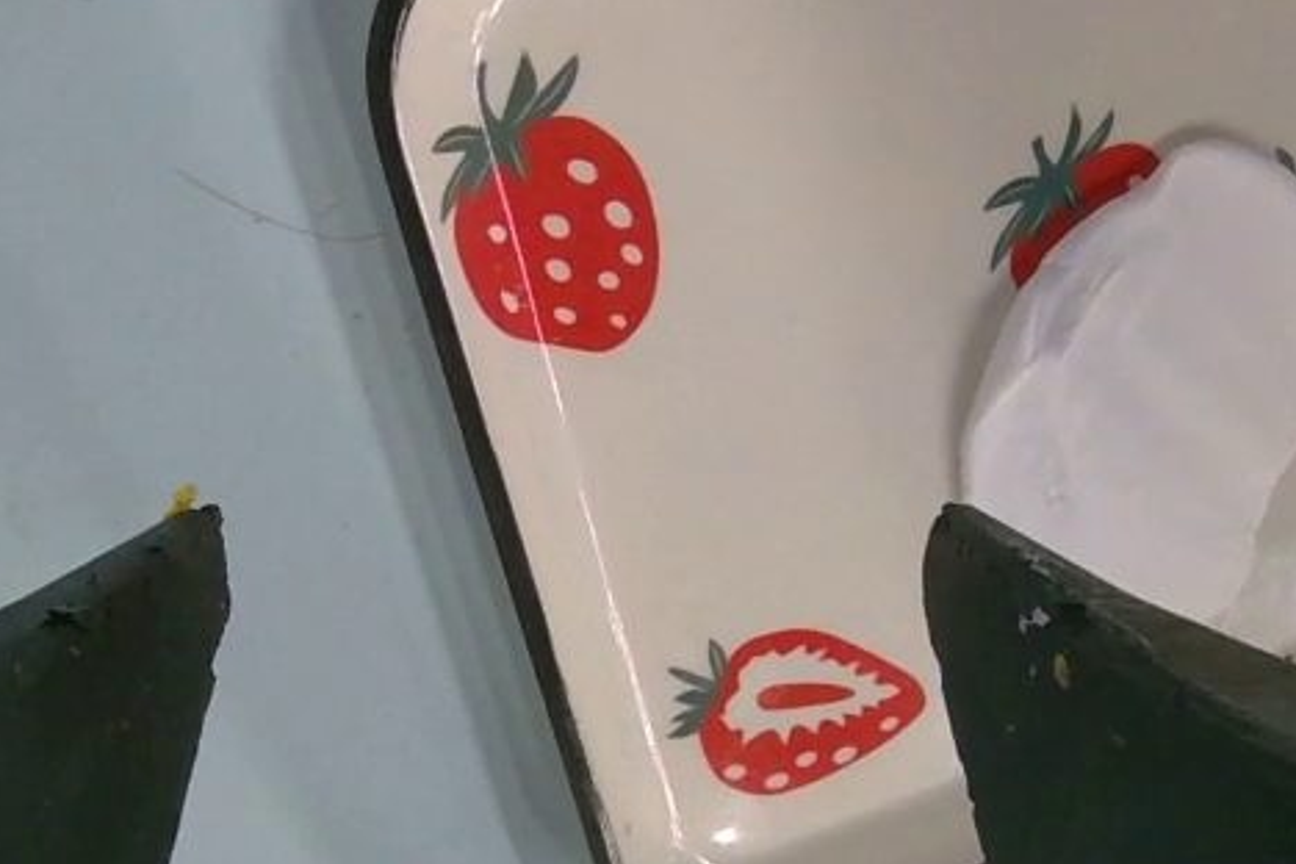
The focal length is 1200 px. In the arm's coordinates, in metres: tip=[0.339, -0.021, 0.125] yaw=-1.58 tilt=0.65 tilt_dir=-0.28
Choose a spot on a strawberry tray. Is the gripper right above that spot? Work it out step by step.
Strawberry tray: pixel (815, 26)
Going straight down, the gripper lands at: (478, 363)
Gap right in the image: about 0.074 m
Gap up in the image: about 0.068 m
Image right, in the arm's axes = (cos(yaw), sin(yaw)) = (cos(-1.58), sin(-1.58)) = (-0.009, -1.000)
Image up, in the arm's axes = (-sin(yaw), cos(yaw)) = (1.000, -0.009)
Move = gap right * image right + gap up * image up = 0.074 * (-0.009, -1.000) + 0.068 * (1.000, -0.009) = (0.067, -0.075) m
Goal = tip + move = (0.339, -0.021) + (0.067, -0.075) = (0.406, -0.096) m
Distance to move = sqrt(0.067^2 + (-0.075)^2) = 0.101 m
Lined up (within 0.02 m)? 0.101 >= 0.02, so no
